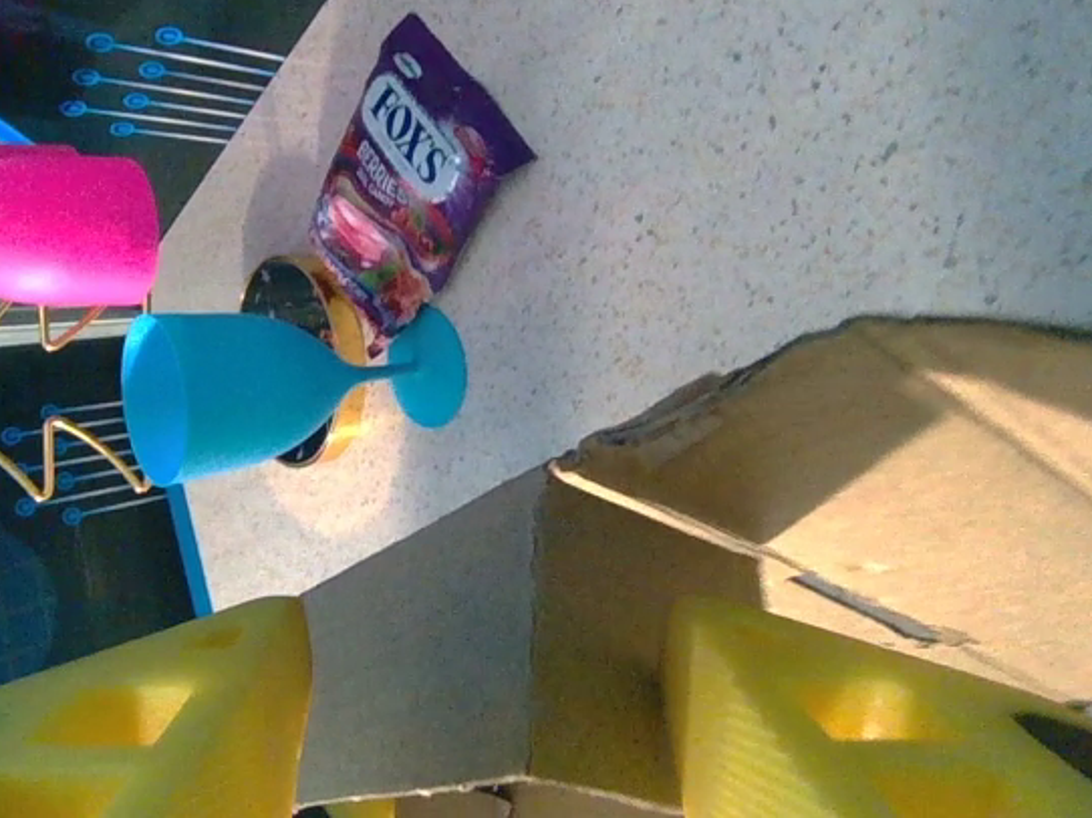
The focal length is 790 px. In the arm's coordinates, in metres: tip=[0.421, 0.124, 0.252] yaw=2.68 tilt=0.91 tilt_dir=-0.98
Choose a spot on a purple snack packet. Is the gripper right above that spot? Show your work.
Purple snack packet: at (426, 152)
Where the gripper would land: (484, 635)
Offset right in the image ~ -0.266 m
Offset up in the image ~ 0.117 m
Image right, in the arm's axes = (cos(yaw), sin(yaw)) = (cos(2.68), sin(2.68)) = (-0.895, 0.445)
Image up, in the arm's axes = (-sin(yaw), cos(yaw)) = (-0.445, -0.895)
Move = offset right * image right + offset up * image up = -0.266 * (-0.895, 0.445) + 0.117 * (-0.445, -0.895) = (0.186, -0.223) m
New position = tip + move = (0.421, 0.124) + (0.186, -0.223) = (0.607, -0.099) m
Distance to move = sqrt(0.186**2 + (-0.223)**2) = 0.290 m
Lined up (within 0.02 m)? 0.290 >= 0.02, so no
